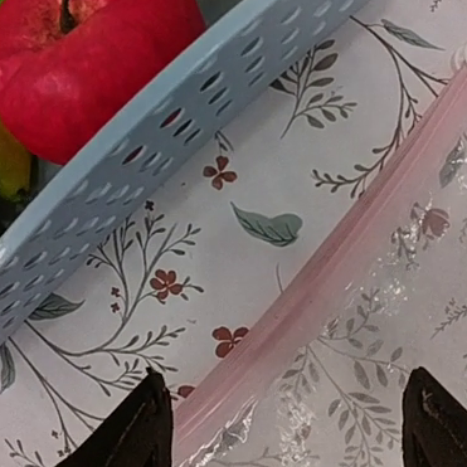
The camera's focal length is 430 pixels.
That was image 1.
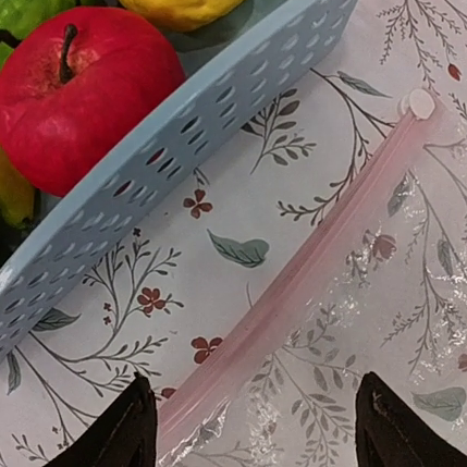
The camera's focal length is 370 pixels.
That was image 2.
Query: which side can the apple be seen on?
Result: left
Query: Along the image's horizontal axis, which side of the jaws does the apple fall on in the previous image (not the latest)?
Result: left
